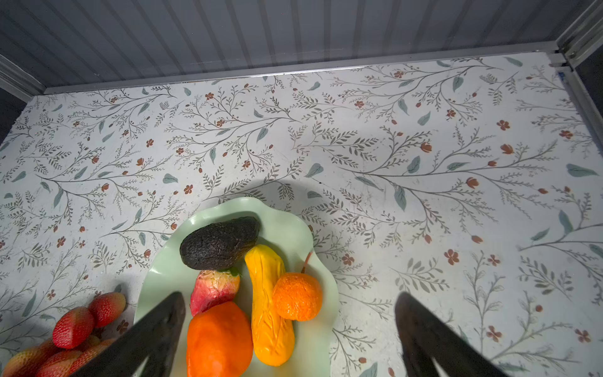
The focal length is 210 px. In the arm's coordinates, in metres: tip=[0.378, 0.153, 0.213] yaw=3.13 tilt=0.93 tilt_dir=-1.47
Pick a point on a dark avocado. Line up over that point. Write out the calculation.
Dark avocado: at (212, 248)
Where the gripper would land: (309, 298)
Offset right in the image ≈ -0.103 m
Offset up in the image ≈ 0.047 m
Image right, in the arm's axes = (cos(yaw), sin(yaw)) = (cos(3.13), sin(3.13)) = (-1.000, 0.012)
Image up, in the arm's axes = (-sin(yaw), cos(yaw)) = (-0.012, -1.000)
Move = offset right × image right + offset up × image up = -0.103 × (-1.000, 0.012) + 0.047 × (-0.012, -1.000) = (0.102, -0.048) m
New position = tip + move = (0.378, 0.153) + (0.102, -0.048) = (0.480, 0.105) m
Length of the move = √(0.102² + (-0.048)²) = 0.113 m
Already lined up (within 0.02 m)? 0.113 ≥ 0.02, so no
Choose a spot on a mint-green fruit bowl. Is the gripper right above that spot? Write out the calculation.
Mint-green fruit bowl: at (285, 234)
Where the gripper would land: (309, 298)
Offset right in the image ≈ -0.027 m
Offset up in the image ≈ 0.065 m
Image right, in the arm's axes = (cos(yaw), sin(yaw)) = (cos(3.13), sin(3.13)) = (-1.000, 0.012)
Image up, in the arm's axes = (-sin(yaw), cos(yaw)) = (-0.012, -1.000)
Move = offset right × image right + offset up × image up = -0.027 × (-1.000, 0.012) + 0.065 × (-0.012, -1.000) = (0.026, -0.065) m
New position = tip + move = (0.378, 0.153) + (0.026, -0.065) = (0.404, 0.088) m
Length of the move = √(0.026² + (-0.065)²) = 0.070 m
Lined up (within 0.02 m)? 0.070 ≥ 0.02, so no
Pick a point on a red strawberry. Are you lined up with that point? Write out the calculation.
Red strawberry: at (107, 307)
Where the gripper would land: (309, 298)
Offset right in the image ≈ -0.274 m
Offset up in the image ≈ -0.009 m
Image right, in the arm's axes = (cos(yaw), sin(yaw)) = (cos(3.13), sin(3.13)) = (-1.000, 0.012)
Image up, in the arm's axes = (-sin(yaw), cos(yaw)) = (-0.012, -1.000)
Move = offset right × image right + offset up × image up = -0.274 × (-1.000, 0.012) + (-0.009) × (-0.012, -1.000) = (0.274, 0.006) m
New position = tip + move = (0.378, 0.153) + (0.274, 0.006) = (0.652, 0.159) m
Length of the move = √(0.274² + 0.006²) = 0.274 m
Lined up (within 0.02 m)? 0.274 ≥ 0.02, so no
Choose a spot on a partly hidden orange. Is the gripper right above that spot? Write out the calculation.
Partly hidden orange: at (218, 338)
Where the gripper would land: (309, 298)
Offset right in the image ≈ -0.093 m
Offset up in the image ≈ -0.033 m
Image right, in the arm's axes = (cos(yaw), sin(yaw)) = (cos(3.13), sin(3.13)) = (-1.000, 0.012)
Image up, in the arm's axes = (-sin(yaw), cos(yaw)) = (-0.012, -1.000)
Move = offset right × image right + offset up × image up = -0.093 × (-1.000, 0.012) + (-0.033) × (-0.012, -1.000) = (0.093, 0.032) m
New position = tip + move = (0.378, 0.153) + (0.093, 0.032) = (0.471, 0.185) m
Length of the move = √(0.093² + 0.032²) = 0.098 m
Lined up (within 0.02 m)? 0.098 ≥ 0.02, so no
